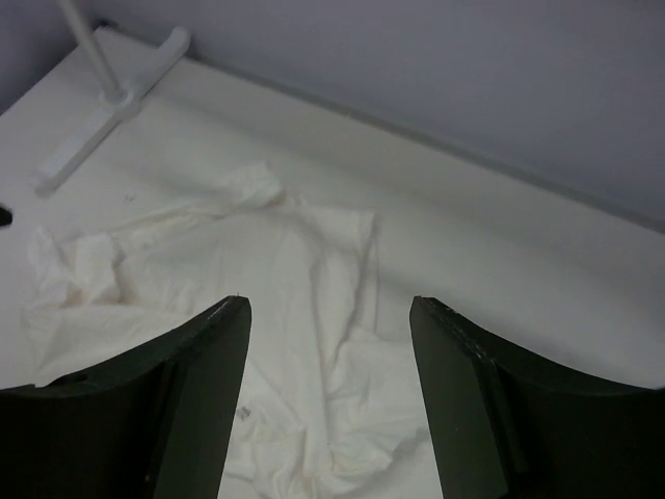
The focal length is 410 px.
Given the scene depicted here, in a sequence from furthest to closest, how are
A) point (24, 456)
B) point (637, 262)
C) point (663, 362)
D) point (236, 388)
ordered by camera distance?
1. point (637, 262)
2. point (663, 362)
3. point (236, 388)
4. point (24, 456)

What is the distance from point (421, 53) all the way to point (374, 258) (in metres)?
0.294

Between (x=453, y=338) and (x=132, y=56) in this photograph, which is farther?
(x=132, y=56)

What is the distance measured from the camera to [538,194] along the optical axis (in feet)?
2.040

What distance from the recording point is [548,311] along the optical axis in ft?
1.758

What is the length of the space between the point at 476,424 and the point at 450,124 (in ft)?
2.067

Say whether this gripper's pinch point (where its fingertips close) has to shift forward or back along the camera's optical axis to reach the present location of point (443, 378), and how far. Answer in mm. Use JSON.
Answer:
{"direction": "back", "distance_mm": 41}

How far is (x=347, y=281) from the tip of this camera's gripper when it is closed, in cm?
36.9

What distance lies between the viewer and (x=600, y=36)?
45.9 cm

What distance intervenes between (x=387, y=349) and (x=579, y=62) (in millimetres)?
419

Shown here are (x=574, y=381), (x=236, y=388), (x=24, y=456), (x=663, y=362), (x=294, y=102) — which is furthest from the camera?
(x=294, y=102)

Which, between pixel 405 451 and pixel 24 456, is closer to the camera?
pixel 24 456

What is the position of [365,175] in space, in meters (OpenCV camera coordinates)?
(0.055, -0.111, 0.626)

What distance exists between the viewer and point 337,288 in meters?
0.511

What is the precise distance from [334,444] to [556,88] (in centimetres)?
52.0

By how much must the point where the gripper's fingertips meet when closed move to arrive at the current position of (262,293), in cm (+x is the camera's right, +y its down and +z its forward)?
(-8.3, 3.6, 36.4)

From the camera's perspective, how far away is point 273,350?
0.488m

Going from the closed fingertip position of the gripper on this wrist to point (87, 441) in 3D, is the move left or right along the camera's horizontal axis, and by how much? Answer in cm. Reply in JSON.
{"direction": "left", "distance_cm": 3.2}

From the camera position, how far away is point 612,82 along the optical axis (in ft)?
1.615

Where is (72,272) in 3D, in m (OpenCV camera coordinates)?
(-0.321, 0.031, 0.507)

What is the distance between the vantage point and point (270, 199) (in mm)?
585

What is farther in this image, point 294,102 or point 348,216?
point 294,102

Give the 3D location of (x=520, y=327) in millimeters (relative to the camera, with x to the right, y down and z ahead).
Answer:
(246, 103, 524)

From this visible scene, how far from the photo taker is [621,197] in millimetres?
616

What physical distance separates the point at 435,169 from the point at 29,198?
605 millimetres

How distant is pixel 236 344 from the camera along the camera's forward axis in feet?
0.433

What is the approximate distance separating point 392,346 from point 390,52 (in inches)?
16.30
